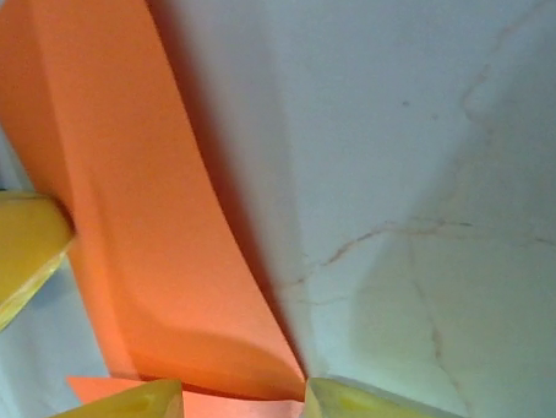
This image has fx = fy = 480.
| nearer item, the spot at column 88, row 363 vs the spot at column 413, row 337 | the spot at column 413, row 337 |
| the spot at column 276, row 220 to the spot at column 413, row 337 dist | 30 mm |
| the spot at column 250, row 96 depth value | 79 mm |
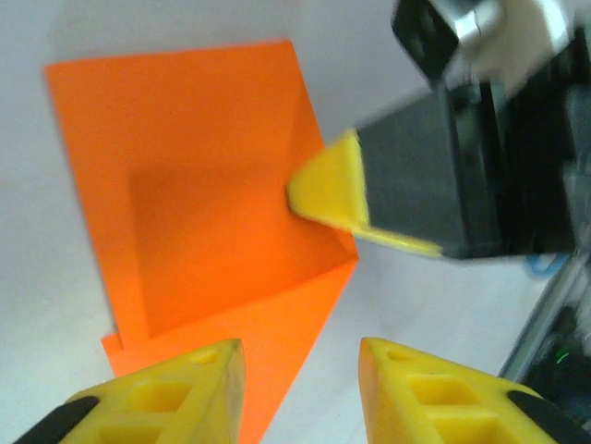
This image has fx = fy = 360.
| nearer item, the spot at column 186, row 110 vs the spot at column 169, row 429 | the spot at column 169, row 429 |
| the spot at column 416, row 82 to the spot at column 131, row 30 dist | 212 mm |
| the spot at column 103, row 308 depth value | 137 mm |
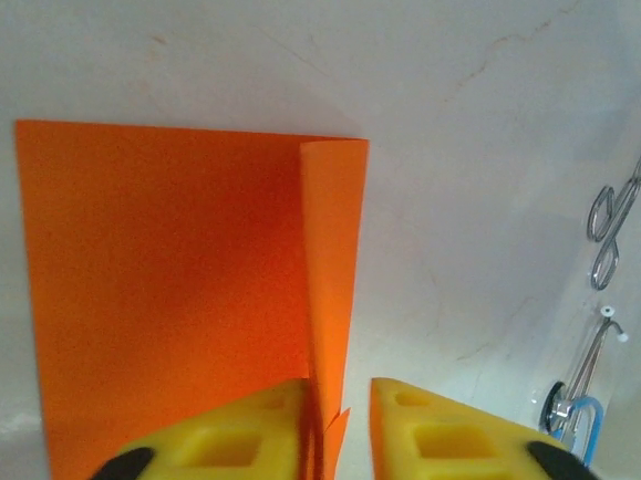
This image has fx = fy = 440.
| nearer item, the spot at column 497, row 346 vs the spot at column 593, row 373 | the spot at column 497, row 346 |
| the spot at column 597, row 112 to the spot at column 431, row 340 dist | 213 mm |
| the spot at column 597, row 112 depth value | 296 mm |
